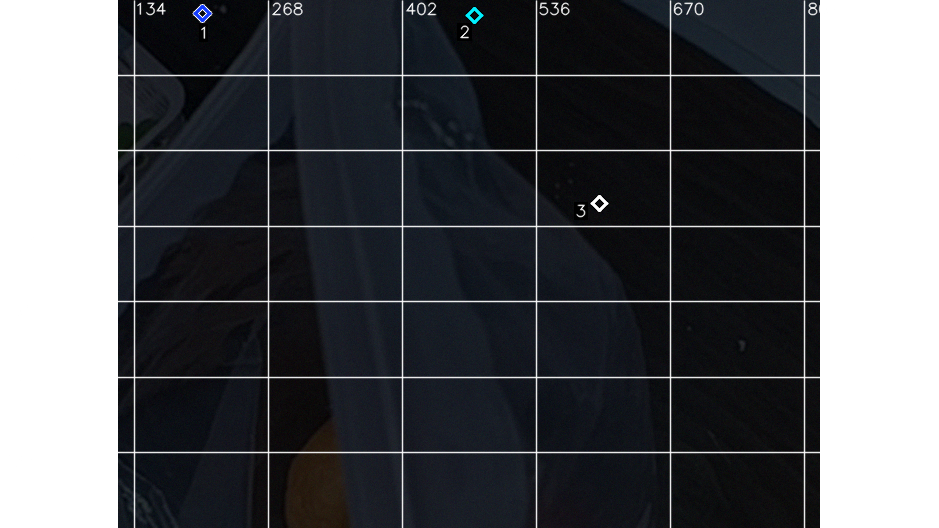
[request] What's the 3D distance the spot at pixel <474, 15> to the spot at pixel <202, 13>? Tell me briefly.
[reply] They're about 0.197 m apart.
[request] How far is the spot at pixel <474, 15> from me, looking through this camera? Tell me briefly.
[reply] 0.469 m or so.
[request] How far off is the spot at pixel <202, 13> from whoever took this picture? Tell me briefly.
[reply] Close to 0.477 m.
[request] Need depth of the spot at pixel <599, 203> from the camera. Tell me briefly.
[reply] That's 0.416 m.
